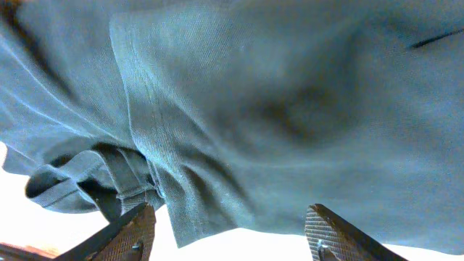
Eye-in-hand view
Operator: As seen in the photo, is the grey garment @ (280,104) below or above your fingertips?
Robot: above
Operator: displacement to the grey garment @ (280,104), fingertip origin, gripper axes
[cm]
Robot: 2.9 to the right, 2.9 up, 5.6 forward
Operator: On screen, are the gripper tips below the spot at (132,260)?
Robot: no
